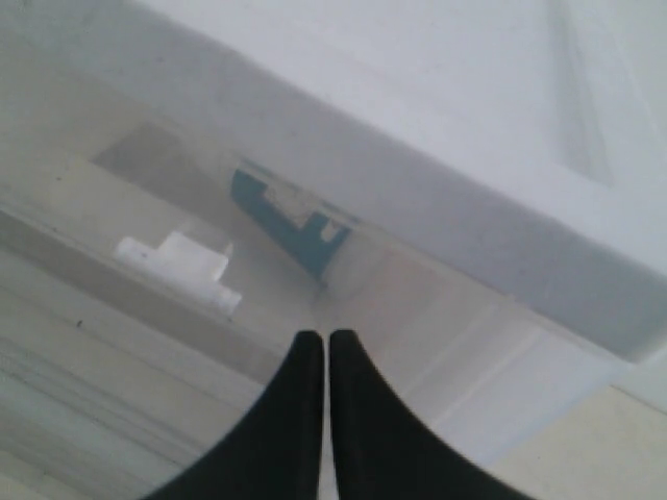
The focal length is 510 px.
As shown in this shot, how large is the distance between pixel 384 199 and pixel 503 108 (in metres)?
0.04

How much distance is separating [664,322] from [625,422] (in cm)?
38.2

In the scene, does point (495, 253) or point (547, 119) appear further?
point (547, 119)

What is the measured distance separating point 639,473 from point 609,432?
0.03 metres

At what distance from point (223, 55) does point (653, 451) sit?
0.45m

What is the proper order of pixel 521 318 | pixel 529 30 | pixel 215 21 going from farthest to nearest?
1. pixel 529 30
2. pixel 521 318
3. pixel 215 21

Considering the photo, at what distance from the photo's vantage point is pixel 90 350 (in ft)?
0.55

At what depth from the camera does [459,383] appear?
0.13 m

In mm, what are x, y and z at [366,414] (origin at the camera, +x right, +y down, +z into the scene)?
(5, 29, 81)

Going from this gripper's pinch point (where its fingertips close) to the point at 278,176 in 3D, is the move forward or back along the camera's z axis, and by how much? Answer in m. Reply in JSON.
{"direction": "back", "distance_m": 0.029}

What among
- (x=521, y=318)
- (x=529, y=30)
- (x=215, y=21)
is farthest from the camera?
(x=529, y=30)

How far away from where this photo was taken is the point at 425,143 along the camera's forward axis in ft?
0.27

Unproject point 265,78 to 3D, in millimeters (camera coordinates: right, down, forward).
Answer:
(-11, -24, 82)

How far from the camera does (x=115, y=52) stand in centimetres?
8.5

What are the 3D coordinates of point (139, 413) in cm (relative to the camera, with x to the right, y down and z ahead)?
(-6.7, 6.4, 18.1)

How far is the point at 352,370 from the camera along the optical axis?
0.10 metres

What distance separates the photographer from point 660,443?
39.6 cm

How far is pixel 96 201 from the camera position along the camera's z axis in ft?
0.48

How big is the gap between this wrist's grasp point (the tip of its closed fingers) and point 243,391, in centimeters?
3.8

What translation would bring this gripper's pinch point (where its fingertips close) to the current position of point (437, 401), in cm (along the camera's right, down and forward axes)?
(2.8, 1.3, 1.3)

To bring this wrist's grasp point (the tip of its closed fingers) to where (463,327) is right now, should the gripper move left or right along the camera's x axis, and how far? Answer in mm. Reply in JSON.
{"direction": "right", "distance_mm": 30}

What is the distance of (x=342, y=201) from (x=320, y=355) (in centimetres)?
3.3

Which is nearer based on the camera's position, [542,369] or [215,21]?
[215,21]

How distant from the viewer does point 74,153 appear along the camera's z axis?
150mm

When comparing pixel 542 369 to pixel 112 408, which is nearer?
pixel 542 369

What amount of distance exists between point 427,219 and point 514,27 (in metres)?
0.10

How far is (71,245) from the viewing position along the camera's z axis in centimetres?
13.9
